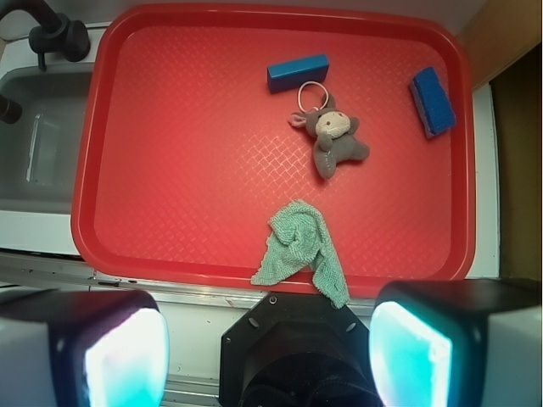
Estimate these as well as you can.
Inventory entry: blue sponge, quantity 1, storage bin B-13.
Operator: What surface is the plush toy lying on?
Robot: It is lying on a red plastic tray with a raised rim.
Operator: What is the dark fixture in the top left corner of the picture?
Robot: It is a black faucet over a grey sink.
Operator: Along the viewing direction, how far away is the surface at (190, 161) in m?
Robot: 0.301 m.
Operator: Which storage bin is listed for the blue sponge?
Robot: B-13
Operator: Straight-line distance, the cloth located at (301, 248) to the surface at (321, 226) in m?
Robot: 0.030 m.
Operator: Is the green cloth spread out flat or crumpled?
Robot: Crumpled
